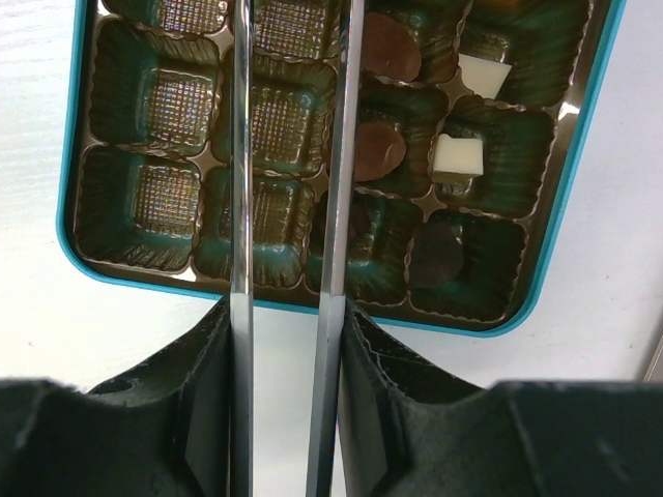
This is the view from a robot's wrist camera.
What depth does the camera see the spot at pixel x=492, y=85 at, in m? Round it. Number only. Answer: 0.19
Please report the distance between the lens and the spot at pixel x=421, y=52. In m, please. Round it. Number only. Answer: 0.19
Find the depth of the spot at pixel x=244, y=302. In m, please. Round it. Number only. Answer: 0.12
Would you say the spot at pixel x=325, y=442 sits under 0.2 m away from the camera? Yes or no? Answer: yes
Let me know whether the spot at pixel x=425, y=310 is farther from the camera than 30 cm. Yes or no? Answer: no
